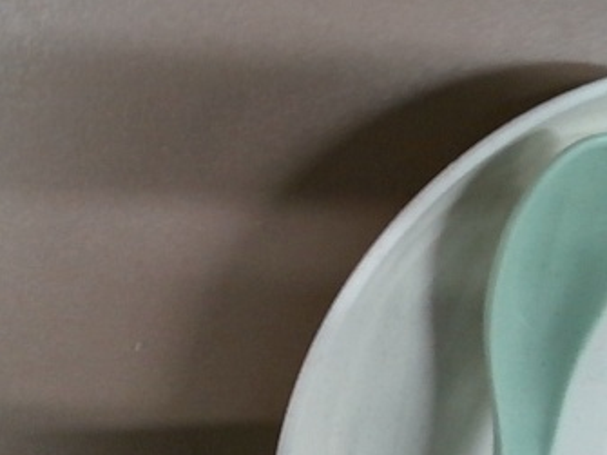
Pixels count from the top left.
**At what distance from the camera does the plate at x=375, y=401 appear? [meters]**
0.162

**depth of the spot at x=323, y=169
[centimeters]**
16.4

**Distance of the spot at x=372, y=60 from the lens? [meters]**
0.161

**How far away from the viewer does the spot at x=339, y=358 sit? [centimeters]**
15.5

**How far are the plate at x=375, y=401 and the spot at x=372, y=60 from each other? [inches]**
3.1

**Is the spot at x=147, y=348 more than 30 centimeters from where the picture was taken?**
No

